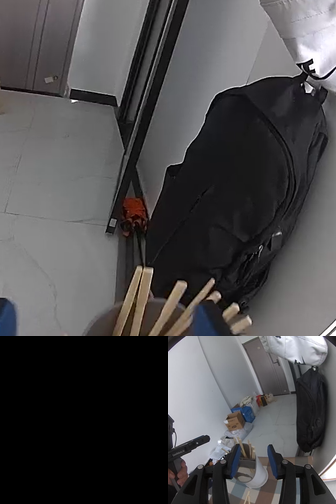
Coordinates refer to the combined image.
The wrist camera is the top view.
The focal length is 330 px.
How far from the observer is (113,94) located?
2486 mm

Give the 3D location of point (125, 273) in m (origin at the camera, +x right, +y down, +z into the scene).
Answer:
(-0.132, 0.337, 1.019)

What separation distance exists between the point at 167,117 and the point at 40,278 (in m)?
0.748

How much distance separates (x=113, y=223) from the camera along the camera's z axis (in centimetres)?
116.2

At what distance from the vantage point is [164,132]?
1.287m

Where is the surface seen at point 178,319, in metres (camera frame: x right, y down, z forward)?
(0.011, 0.115, 0.235)

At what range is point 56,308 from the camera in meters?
0.841

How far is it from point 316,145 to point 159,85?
563mm

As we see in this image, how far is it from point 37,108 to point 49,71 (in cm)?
40.4

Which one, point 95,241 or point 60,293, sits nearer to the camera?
point 60,293

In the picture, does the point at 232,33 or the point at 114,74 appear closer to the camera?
the point at 232,33

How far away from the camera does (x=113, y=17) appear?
2172mm

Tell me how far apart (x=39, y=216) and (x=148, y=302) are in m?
1.035

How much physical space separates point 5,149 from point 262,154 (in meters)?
1.374

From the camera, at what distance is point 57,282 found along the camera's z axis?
36.30 inches

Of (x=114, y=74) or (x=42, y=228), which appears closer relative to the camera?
(x=42, y=228)

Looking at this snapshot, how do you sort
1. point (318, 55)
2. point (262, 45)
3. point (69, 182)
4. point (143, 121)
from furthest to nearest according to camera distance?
1. point (69, 182)
2. point (143, 121)
3. point (262, 45)
4. point (318, 55)

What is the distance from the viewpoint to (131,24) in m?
2.227

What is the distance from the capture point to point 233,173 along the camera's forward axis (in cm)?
49.4

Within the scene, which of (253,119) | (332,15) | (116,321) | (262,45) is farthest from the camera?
(262,45)

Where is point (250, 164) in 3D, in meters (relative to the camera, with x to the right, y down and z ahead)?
(0.120, -0.007, 0.469)

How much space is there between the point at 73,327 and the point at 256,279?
1.804ft

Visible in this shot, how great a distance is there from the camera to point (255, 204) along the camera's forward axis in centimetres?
45.7
